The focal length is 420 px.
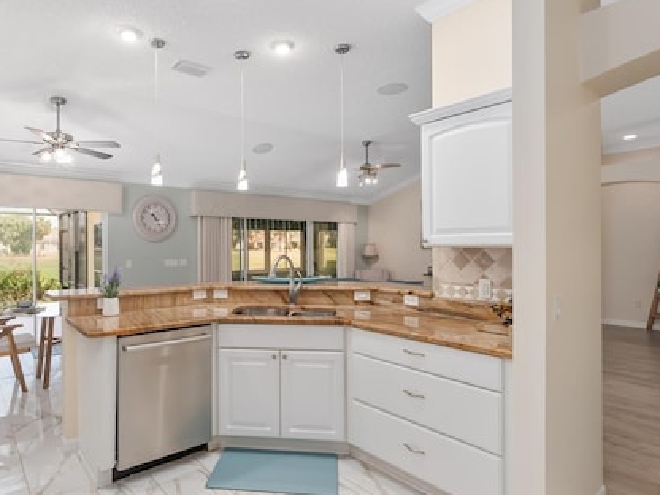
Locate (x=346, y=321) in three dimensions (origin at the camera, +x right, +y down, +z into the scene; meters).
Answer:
(0.09, 0.46, 2.66)

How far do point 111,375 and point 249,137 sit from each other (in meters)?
3.85

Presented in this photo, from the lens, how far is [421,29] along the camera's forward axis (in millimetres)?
3209

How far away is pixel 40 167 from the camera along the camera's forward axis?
518cm

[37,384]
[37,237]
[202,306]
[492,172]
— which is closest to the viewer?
[492,172]

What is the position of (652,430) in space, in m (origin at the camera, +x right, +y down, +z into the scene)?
(2.27, 1.31, 3.28)

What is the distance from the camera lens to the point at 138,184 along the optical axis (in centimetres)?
618

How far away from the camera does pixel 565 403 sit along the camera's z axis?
1972 mm

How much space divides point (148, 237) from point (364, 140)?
11.7ft

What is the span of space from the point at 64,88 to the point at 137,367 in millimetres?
2888

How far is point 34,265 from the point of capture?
17.6ft

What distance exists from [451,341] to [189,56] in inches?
115

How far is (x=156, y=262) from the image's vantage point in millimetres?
6373

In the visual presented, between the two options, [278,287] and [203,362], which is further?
[278,287]

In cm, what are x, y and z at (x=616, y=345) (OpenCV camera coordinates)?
(371, 129, 600)

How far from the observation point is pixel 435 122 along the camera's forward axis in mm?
2675

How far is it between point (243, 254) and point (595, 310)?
20.3 ft

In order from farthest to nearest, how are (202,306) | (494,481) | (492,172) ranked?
1. (202,306)
2. (492,172)
3. (494,481)

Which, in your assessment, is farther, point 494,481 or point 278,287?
point 278,287

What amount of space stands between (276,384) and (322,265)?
6.42 metres

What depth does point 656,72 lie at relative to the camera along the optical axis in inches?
85.0

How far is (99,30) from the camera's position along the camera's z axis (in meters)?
2.84

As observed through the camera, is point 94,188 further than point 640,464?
Yes
